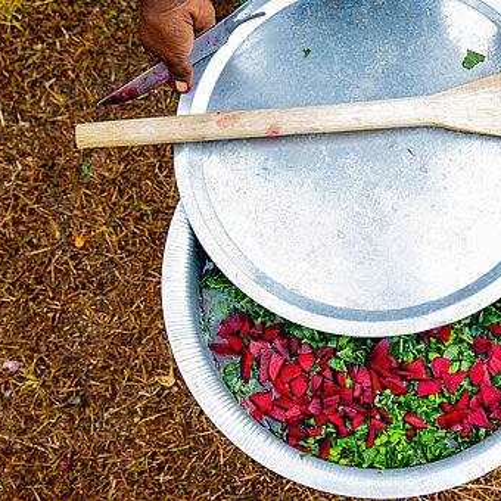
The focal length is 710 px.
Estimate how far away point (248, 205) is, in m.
0.660
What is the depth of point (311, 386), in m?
0.716
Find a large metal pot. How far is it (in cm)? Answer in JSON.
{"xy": [383, 479], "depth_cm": 67.2}
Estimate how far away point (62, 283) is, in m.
0.911
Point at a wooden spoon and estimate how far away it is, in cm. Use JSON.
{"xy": [448, 108], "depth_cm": 64.0}
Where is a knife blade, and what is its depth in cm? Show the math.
Location: (195, 56)
Opposite edges: (97, 105), (263, 12)
Span in the image = sqrt((263 - 97)^2 + (105 - 12)^2) = 190 px
Physical span ≈ 18.1 cm
Depth = focal length * physical span / span in the image = 710 * 18.1 / 190 = 67.6 cm
